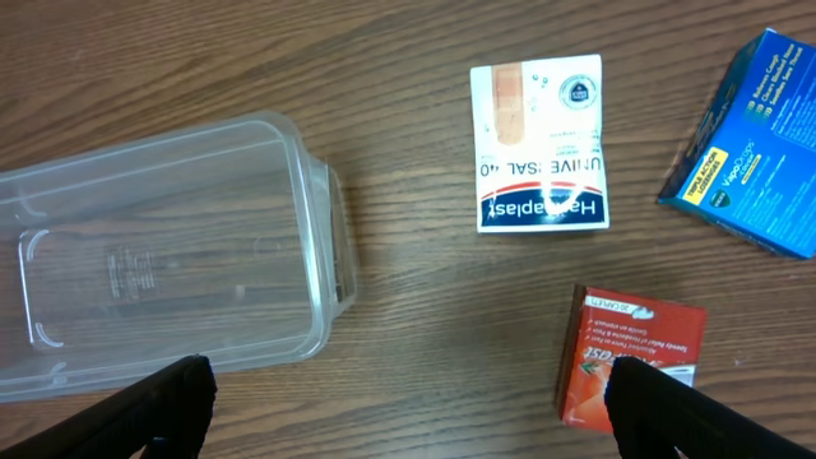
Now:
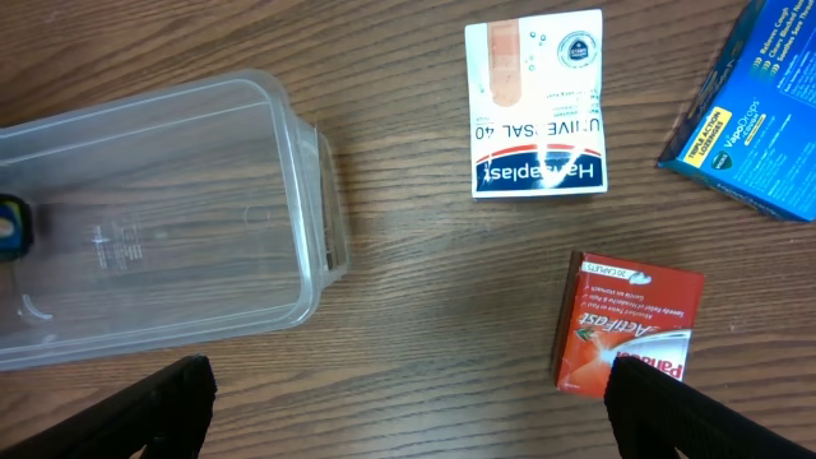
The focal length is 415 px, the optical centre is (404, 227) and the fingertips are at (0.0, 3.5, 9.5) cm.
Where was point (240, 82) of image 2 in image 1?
[255, 123]
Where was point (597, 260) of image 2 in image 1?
[600, 294]
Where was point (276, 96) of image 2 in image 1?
[289, 135]
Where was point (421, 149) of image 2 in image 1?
[427, 184]
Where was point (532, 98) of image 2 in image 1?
[535, 137]
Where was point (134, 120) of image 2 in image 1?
[155, 156]
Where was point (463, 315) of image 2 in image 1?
[468, 347]
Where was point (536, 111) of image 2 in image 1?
[540, 150]
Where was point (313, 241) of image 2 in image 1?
[323, 272]
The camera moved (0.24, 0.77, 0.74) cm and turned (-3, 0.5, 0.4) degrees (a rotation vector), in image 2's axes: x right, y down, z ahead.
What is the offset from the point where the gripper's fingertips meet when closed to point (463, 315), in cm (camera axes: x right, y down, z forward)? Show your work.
Match in image 1: (468, 347)
Lens distortion: small
With the camera's turn undone = (468, 347) rotated by (3, -0.5, -0.4) degrees = (464, 323)
Shift in y = 323 - 315 = 8 px, too small to triangulate
Depth: about 29.4 cm
Right of the camera = (x - centre x) * depth / focal length = (463 - 404) * 29.4 / 415 = 4.2 cm
Down from the camera = (y - centre y) * depth / focal length = (315 - 227) * 29.4 / 415 = 6.2 cm
From the fingertips = (right, down, depth) - fingertips = (4.2, 6.2, 29.4) - (0.0, 3.5, 9.5) = (4.2, 2.7, 19.9) cm
Between the fingers? no
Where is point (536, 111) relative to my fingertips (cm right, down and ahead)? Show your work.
Match in image 1: (540, 150)
Lens distortion: small
With the camera's turn undone = (540, 150) rotated by (3, -0.5, -0.4) degrees = (537, 127)
Shift in y = 127 - 111 = 16 px
Pixels from centre = 127 - 227 = -100 px
Depth = (focal length * move down - pixels from centre * move ahead) / shift = (415 * 0.77 - (-100) * 0.74) / 16 = (319.55 - (-74)) / 16 = 393.55 / 16 = 24.6 cm
Right of the camera = (x - centre x) * depth / focal length = (536 - 404) * 24.6 / 415 = 7.8 cm
Down from the camera = (y - centre y) * depth / focal length = (111 - 227) * 24.6 / 415 = -6.9 cm
From the fingertips = (right, down, depth) - fingertips = (7.8, -6.9, 24.6) - (0.0, 3.5, 9.5) = (7.8, -10.4, 15.1) cm
Between the fingers? no
